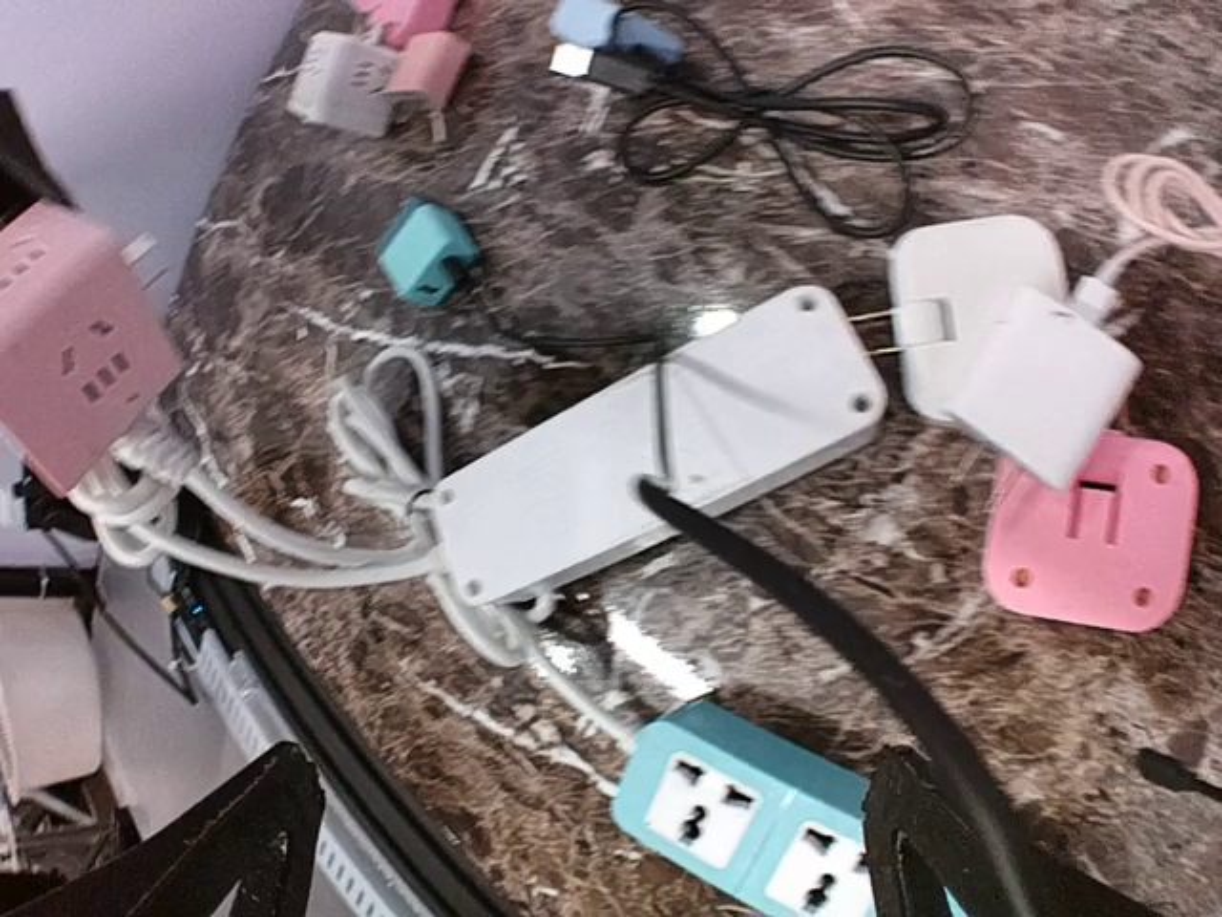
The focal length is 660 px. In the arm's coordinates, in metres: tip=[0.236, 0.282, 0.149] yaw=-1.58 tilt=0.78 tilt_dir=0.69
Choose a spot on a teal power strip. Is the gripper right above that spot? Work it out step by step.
Teal power strip: pixel (766, 814)
Going straight down, the gripper lands at: (812, 651)
Offset right in the picture ≈ -0.006 m
Offset up in the picture ≈ -0.049 m
Picture right, in the arm's axes = (cos(yaw), sin(yaw)) = (cos(-1.58), sin(-1.58)) = (-0.009, -1.000)
Picture up, in the arm's axes = (-sin(yaw), cos(yaw)) = (1.000, -0.009)
Move = offset right × picture right + offset up × picture up = -0.006 × (-0.009, -1.000) + (-0.049) × (1.000, -0.009) = (-0.049, 0.006) m
Target = tip + move = (0.236, 0.282) + (-0.049, 0.006) = (0.187, 0.288) m
Length of the move = √((-0.049)² + 0.006²) = 0.049 m
Lined up (within 0.02 m)? 0.049 ≥ 0.02, so no
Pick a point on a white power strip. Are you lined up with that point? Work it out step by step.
White power strip: pixel (648, 449)
Going straight down, the gripper lands at: (812, 651)
Offset right in the picture ≈ -0.043 m
Offset up in the picture ≈ 0.069 m
Picture right, in the arm's axes = (cos(yaw), sin(yaw)) = (cos(-1.58), sin(-1.58)) = (-0.009, -1.000)
Picture up, in the arm's axes = (-sin(yaw), cos(yaw)) = (1.000, -0.009)
Move = offset right × picture right + offset up × picture up = -0.043 × (-0.009, -1.000) + 0.069 × (1.000, -0.009) = (0.069, 0.042) m
Target = tip + move = (0.236, 0.282) + (0.069, 0.042) = (0.305, 0.324) m
Length of the move = √(0.069² + 0.042²) = 0.081 m
Lined up (within 0.02 m)? 0.081 ≥ 0.02, so no
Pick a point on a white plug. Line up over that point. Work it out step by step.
White plug: pixel (974, 285)
Going straight down, the gripper lands at: (812, 651)
Offset right in the picture ≈ 0.063 m
Offset up in the picture ≈ 0.116 m
Picture right, in the arm's axes = (cos(yaw), sin(yaw)) = (cos(-1.58), sin(-1.58)) = (-0.009, -1.000)
Picture up, in the arm's axes = (-sin(yaw), cos(yaw)) = (1.000, -0.009)
Move = offset right × picture right + offset up × picture up = 0.063 × (-0.009, -1.000) + 0.116 × (1.000, -0.009) = (0.115, -0.064) m
Target = tip + move = (0.236, 0.282) + (0.115, -0.064) = (0.351, 0.218) m
Length of the move = √(0.115² + (-0.064)²) = 0.132 m
Lined up already (within 0.02 m)? 0.132 ≥ 0.02, so no
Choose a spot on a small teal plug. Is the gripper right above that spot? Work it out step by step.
Small teal plug: pixel (424, 255)
Going straight down, the gripper lands at: (812, 651)
Offset right in the picture ≈ -0.169 m
Offset up in the picture ≈ 0.175 m
Picture right, in the arm's axes = (cos(yaw), sin(yaw)) = (cos(-1.58), sin(-1.58)) = (-0.009, -1.000)
Picture up, in the arm's axes = (-sin(yaw), cos(yaw)) = (1.000, -0.009)
Move = offset right × picture right + offset up × picture up = -0.169 × (-0.009, -1.000) + 0.175 × (1.000, -0.009) = (0.177, 0.167) m
Target = tip + move = (0.236, 0.282) + (0.177, 0.167) = (0.413, 0.449) m
Length of the move = √(0.177² + 0.167²) = 0.243 m
Lined up (within 0.02 m)? 0.243 ≥ 0.02, so no
